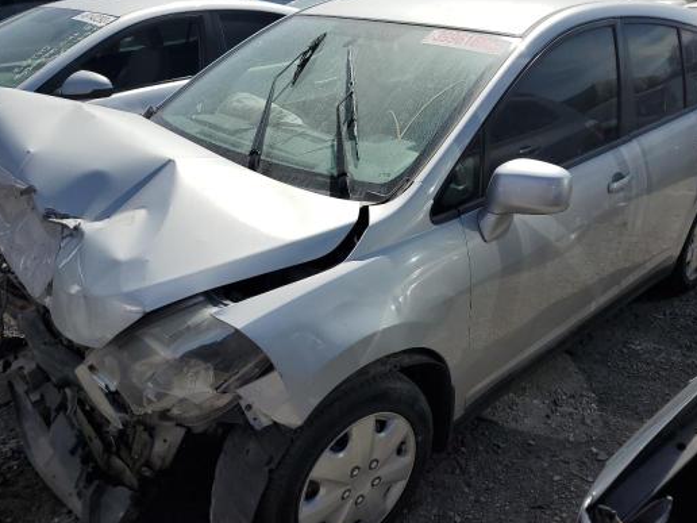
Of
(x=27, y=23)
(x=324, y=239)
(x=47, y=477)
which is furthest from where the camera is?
(x=27, y=23)

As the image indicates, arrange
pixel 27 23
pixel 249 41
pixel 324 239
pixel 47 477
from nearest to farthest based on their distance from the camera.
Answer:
1. pixel 324 239
2. pixel 47 477
3. pixel 249 41
4. pixel 27 23

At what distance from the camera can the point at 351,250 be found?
2.15 meters

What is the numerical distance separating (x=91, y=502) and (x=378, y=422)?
951 millimetres

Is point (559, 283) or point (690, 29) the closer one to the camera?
point (559, 283)

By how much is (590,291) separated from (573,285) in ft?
0.71

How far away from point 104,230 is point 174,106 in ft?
4.20

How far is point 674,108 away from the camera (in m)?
3.56

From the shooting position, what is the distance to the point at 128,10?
4.77 metres

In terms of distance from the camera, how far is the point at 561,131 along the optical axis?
2.86 m

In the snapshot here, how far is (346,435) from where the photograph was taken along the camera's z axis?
217cm

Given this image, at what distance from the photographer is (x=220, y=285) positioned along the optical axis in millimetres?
1973

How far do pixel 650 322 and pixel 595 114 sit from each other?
1.58 m

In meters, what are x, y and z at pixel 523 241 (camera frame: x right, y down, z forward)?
(0.64, -0.07, 2.59)

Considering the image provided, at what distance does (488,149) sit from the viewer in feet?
8.24

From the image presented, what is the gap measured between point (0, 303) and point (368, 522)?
5.22 feet

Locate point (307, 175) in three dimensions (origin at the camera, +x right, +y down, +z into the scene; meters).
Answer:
(-0.14, -0.30, 2.45)

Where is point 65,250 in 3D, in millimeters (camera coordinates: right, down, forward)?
(-833, -32, 2117)

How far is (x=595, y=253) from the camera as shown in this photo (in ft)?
9.92

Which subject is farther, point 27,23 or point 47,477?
point 27,23

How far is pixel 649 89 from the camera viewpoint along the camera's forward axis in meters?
3.37

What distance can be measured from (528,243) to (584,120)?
0.71m

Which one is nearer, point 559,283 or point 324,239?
point 324,239
